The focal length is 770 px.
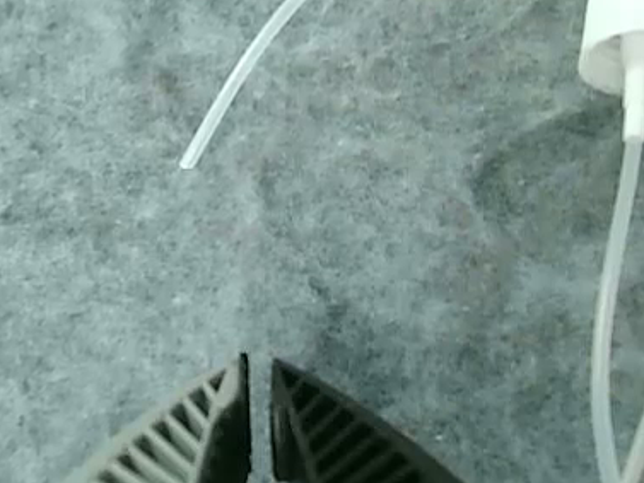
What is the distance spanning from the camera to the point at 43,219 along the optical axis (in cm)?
17.2

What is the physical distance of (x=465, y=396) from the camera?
0.157 meters

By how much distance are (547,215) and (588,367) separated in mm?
34

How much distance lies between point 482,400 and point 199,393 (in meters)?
0.063

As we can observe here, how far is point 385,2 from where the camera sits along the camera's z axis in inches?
7.12

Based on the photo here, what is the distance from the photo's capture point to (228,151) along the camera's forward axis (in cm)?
17.4

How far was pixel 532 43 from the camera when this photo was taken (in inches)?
6.96

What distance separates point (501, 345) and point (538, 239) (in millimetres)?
25

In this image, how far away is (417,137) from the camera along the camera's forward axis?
172mm

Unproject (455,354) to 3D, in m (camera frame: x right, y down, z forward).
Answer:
(0.028, 0.024, 0.159)

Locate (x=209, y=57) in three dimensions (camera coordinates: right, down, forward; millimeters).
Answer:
(-26, -42, 180)

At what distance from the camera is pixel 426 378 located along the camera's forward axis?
0.519ft

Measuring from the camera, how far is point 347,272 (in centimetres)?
16.5

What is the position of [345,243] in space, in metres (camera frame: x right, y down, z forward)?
(0.005, 0.000, 0.167)

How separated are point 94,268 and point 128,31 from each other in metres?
0.056

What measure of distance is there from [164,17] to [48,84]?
0.101 feet

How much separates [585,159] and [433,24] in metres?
0.046

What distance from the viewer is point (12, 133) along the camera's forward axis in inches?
7.01
